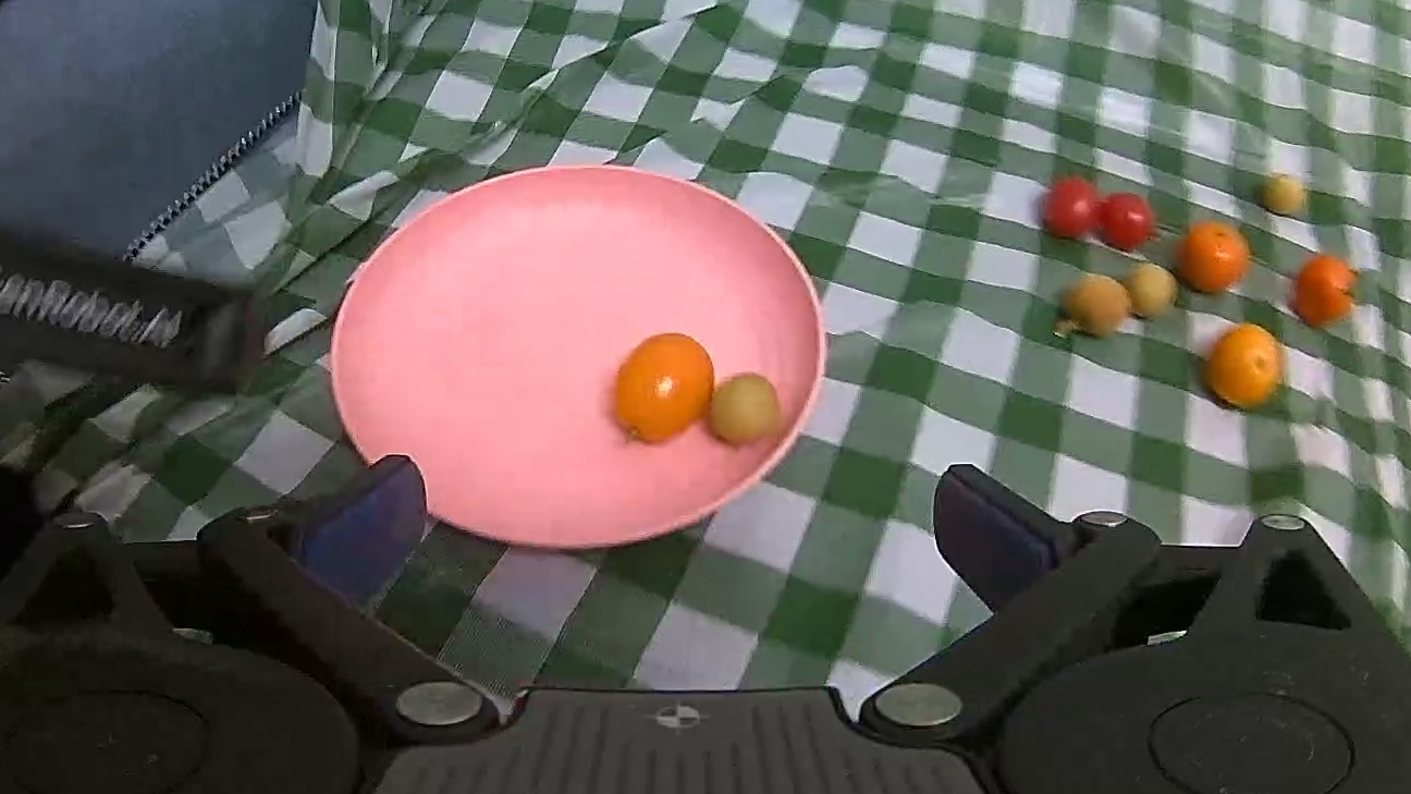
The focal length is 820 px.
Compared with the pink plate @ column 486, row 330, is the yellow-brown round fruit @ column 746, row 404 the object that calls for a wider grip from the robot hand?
no
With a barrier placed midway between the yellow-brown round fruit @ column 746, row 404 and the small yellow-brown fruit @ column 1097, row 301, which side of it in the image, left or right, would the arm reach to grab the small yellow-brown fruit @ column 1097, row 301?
right
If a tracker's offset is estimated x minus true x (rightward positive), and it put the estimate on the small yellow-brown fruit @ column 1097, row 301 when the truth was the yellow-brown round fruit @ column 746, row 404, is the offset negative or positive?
positive
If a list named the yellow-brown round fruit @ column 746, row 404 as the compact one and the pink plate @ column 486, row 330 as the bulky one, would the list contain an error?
no
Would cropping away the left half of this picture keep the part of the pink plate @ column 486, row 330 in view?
no
